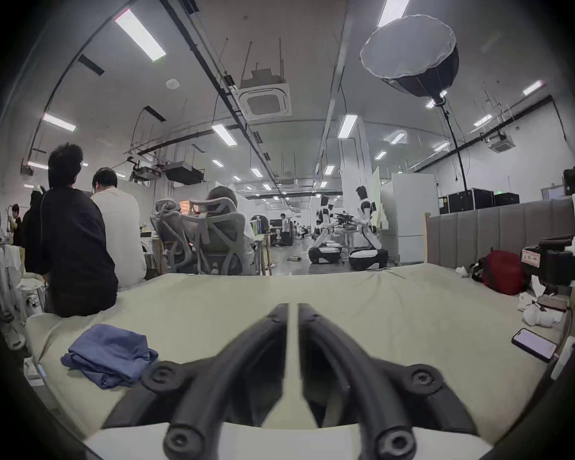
The camera sees point <341, 136> at a depth of 4.52 m.
The range from the camera to point <254, 199> is 8.00 m.
Looking at point <331, 169> and point <278, 91>, the camera sits closer to point <278, 91>.
The estimated depth of point <333, 198> from the camera is 7.76 m.
Along the camera's viewing axis, point <220, 284> is 0.95 m out.
Looking through the camera, point <266, 185> is about 8.28 m away.
distance from point <220, 284> to point <254, 199> is roughly 7.34 m
